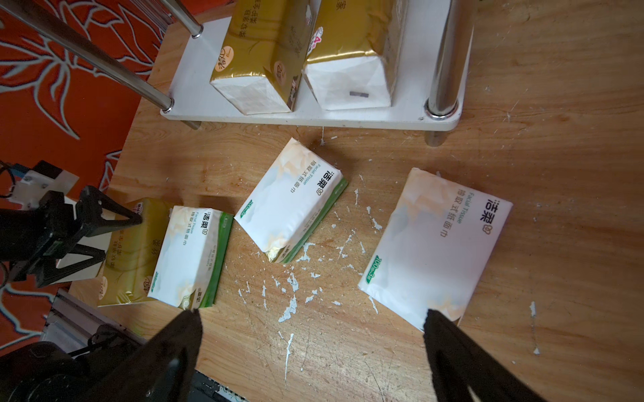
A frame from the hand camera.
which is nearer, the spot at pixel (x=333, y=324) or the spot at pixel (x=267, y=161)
The spot at pixel (x=333, y=324)
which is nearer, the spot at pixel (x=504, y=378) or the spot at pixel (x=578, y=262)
The spot at pixel (x=504, y=378)
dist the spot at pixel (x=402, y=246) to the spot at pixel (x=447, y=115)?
132 mm
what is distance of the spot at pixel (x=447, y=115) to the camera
227 mm
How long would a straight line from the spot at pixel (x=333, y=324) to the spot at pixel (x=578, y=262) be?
251 mm
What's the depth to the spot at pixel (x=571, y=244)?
217 mm
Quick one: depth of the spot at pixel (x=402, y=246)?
221 mm
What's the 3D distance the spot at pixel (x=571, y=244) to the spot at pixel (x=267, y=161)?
386 mm
